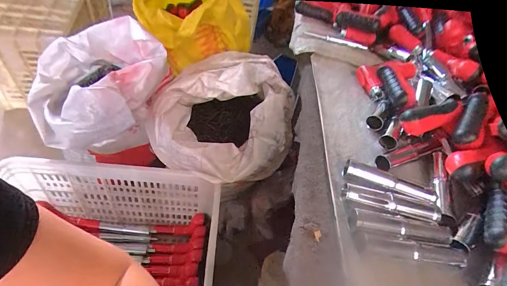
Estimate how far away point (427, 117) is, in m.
0.454
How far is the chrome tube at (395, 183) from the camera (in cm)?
40.5
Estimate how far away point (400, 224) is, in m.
0.347
